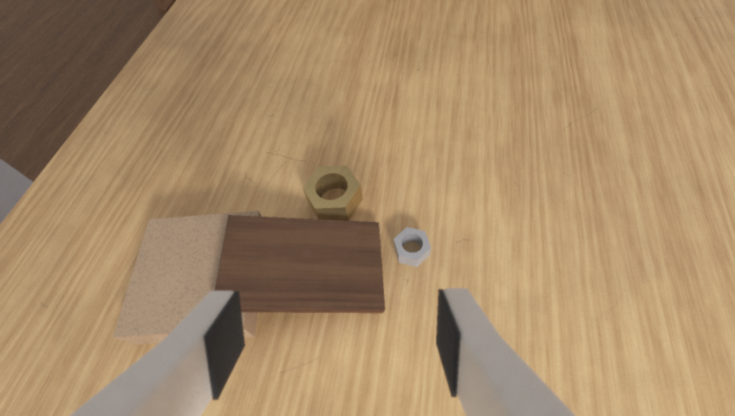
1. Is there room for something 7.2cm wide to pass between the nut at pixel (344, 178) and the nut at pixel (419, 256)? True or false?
false
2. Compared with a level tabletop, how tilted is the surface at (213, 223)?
0°
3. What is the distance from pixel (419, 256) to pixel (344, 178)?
7.0cm
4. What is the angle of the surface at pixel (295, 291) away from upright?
76°
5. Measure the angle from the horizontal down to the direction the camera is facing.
58°
